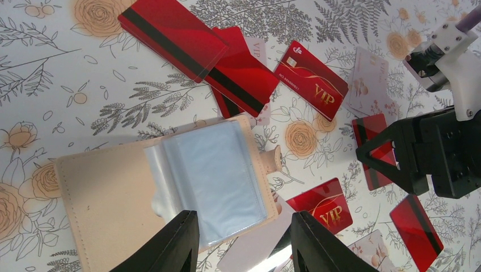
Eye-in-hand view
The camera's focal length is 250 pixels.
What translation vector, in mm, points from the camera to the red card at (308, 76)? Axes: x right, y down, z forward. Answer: [75, -66, 275]
